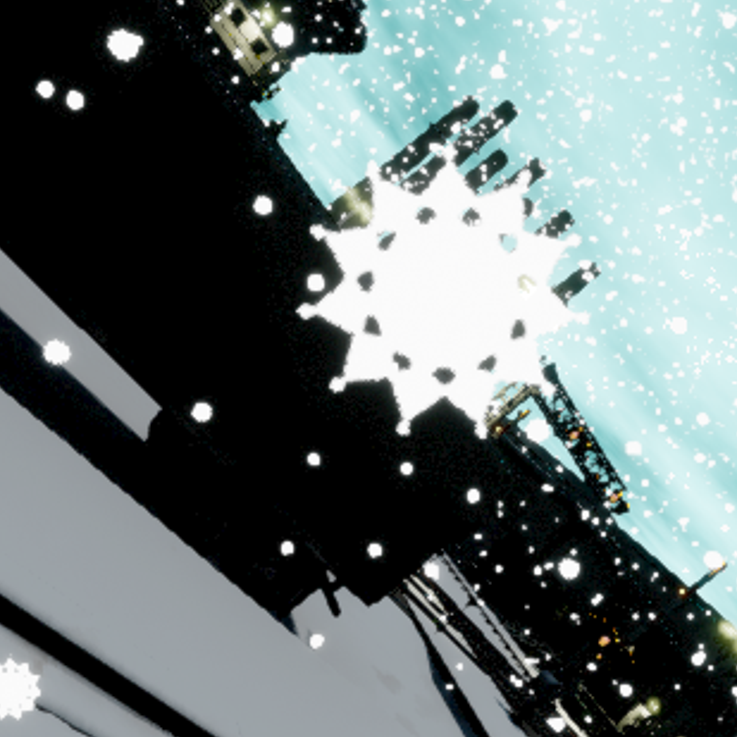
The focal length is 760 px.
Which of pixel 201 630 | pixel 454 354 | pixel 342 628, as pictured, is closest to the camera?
pixel 454 354

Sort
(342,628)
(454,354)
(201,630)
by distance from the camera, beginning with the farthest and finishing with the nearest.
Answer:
1. (342,628)
2. (201,630)
3. (454,354)

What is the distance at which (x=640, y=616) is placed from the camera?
2102cm

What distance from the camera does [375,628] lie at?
15819 mm

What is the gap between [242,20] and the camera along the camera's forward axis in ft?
121

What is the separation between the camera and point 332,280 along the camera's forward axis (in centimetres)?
891

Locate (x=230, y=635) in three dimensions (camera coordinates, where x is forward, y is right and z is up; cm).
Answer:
(745, -136, -265)

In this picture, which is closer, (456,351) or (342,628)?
(456,351)

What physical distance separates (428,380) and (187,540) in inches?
369

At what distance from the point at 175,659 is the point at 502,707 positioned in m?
17.2

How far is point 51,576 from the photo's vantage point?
5.38 meters

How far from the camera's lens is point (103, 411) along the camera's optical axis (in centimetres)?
1106

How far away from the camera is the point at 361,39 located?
3788 cm

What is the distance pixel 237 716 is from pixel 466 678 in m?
14.0

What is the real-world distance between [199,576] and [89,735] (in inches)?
121

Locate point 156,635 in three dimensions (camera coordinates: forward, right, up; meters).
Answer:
(6.09, -1.70, -2.16)

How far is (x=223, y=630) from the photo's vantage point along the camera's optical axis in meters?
7.37

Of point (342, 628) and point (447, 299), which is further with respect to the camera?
point (342, 628)

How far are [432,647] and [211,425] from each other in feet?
38.4

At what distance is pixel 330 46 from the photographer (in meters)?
41.7

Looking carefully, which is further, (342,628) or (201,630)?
(342,628)

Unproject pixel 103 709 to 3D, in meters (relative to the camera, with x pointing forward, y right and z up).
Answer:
(5.07, -1.77, -2.30)

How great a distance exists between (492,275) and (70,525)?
633 cm
